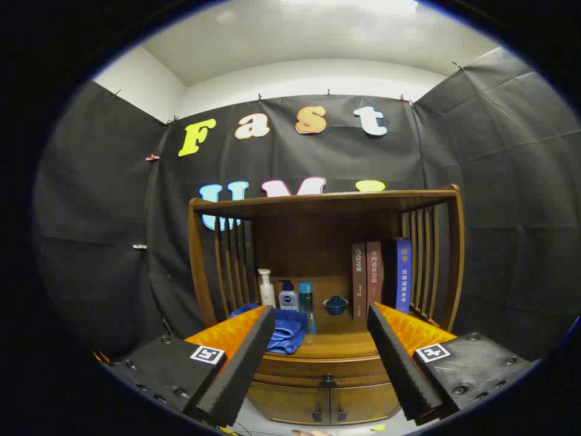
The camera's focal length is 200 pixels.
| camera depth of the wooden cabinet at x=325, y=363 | 11.3 in. |
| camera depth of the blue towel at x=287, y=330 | 14.4 in. |
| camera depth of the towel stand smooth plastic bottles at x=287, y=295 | 22.6 in. |
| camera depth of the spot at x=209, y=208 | 15.6 in. |
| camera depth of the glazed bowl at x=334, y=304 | 20.8 in. |
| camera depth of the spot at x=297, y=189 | 44.4 in. |
